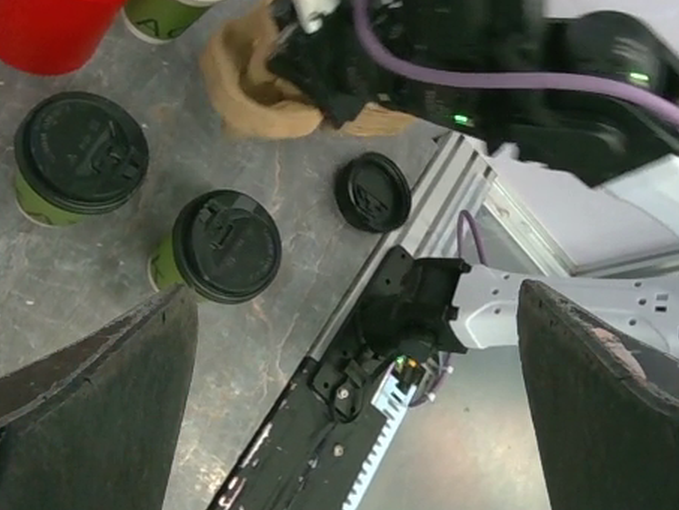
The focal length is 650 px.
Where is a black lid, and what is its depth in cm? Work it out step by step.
Pixel: (80, 147)
Endpoints: (28, 116), (135, 188)
Apparent size = √((135 − 28)² + (188 − 116)²) = 129 px
Actual size ≈ 8.4 cm
Depth = focal length × actual size / apparent size = 650 × 8.4 / 129 = 42.3 cm
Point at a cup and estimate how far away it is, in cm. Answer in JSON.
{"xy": [41, 17], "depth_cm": 48.6}
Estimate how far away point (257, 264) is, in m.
0.511
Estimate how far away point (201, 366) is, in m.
0.584
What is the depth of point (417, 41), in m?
0.338
